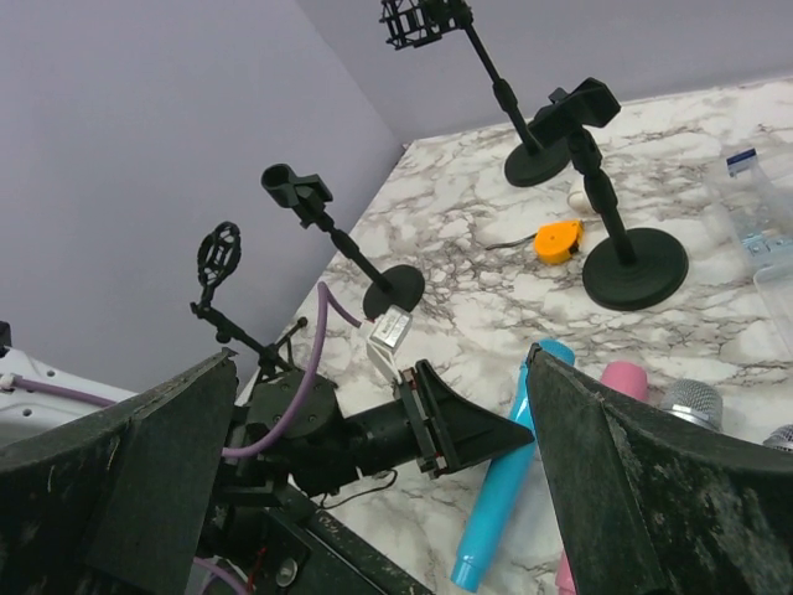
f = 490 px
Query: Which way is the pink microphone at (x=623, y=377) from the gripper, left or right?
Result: Confirmed: right.
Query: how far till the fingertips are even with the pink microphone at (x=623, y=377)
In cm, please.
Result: Close to 14.7cm.
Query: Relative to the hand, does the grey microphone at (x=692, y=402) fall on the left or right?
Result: right
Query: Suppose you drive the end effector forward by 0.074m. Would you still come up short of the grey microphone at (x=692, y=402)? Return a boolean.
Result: True
